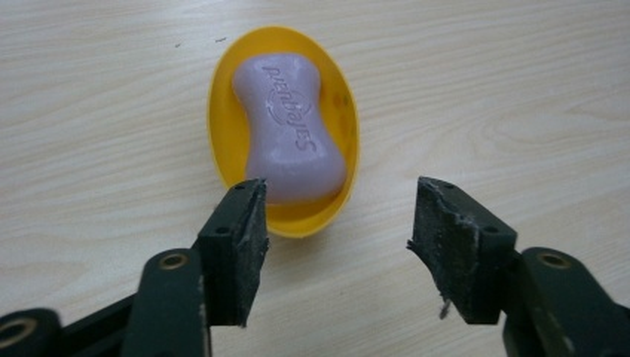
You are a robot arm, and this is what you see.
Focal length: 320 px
Q1. Find out if the yellow oval soap dish @ (229, 121) is farther than 230 mm from the camera
Format: JSON
A1. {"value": false}

Q2. Find out if the spot at (541, 256) is farther than 100 mm from the camera
Format: JSON
A2. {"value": false}

Q3. Find out if the spot at (283, 267) is farther than 400 mm from the camera
Format: JSON
A3. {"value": false}

Q4. Find out if the spot at (234, 55) is farther than 400 mm from the camera
Format: JSON
A4. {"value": false}

Q5. Find out if the spot at (409, 63) is farther than 200 mm from the camera
Format: JSON
A5. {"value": true}

